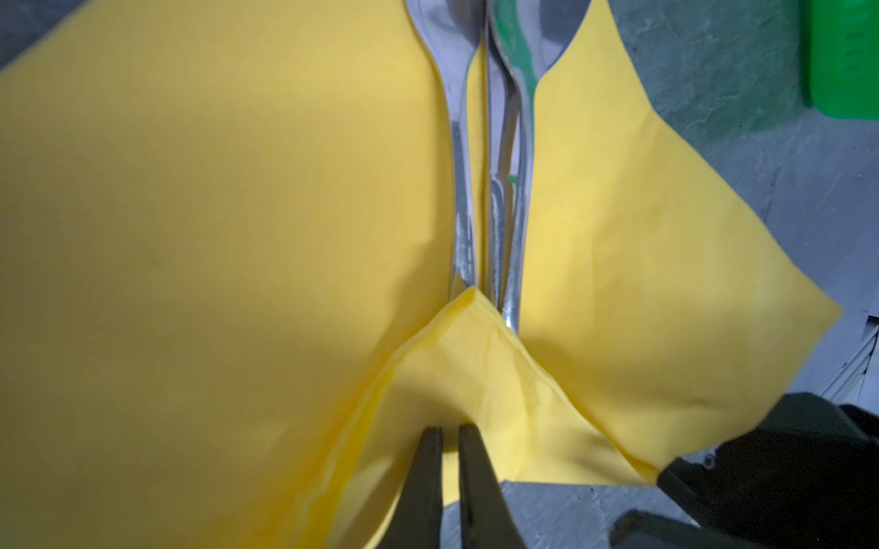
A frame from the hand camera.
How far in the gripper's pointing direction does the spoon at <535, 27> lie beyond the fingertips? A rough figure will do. 4 cm or so.
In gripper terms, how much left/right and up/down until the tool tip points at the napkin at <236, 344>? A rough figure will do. 5 cm left and 4 cm up.
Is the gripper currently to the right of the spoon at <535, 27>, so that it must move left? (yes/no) No
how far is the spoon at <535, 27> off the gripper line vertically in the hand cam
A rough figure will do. Move 11 cm up.
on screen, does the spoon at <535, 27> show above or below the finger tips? In the image, the spoon at <535, 27> is above the finger tips.
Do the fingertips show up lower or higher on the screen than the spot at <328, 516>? In the 2D image, the fingertips appear higher than the spot at <328, 516>.
